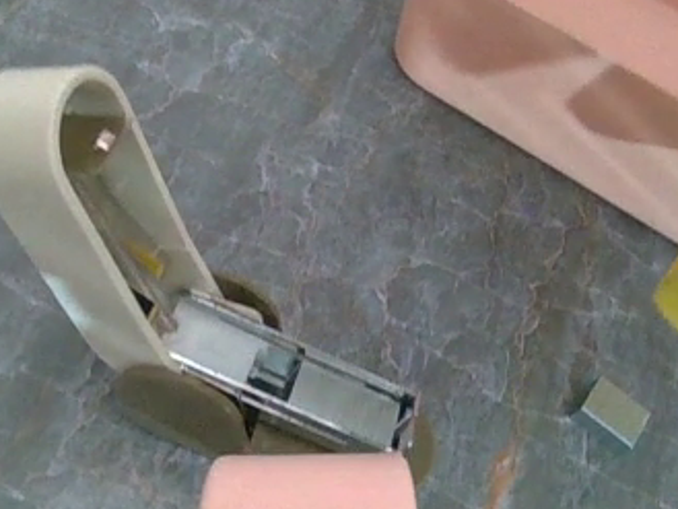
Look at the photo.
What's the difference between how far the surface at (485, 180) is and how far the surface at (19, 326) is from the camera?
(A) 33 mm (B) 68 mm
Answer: B
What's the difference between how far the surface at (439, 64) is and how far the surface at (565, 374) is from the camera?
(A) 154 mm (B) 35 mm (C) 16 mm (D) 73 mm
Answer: B
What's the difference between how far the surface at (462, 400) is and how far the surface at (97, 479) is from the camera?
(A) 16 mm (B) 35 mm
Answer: B
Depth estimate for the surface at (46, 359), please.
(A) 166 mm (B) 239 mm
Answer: A
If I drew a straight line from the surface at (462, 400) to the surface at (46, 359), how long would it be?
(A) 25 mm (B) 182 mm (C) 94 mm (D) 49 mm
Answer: C
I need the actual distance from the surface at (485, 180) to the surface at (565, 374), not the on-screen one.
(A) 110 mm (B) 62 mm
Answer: B
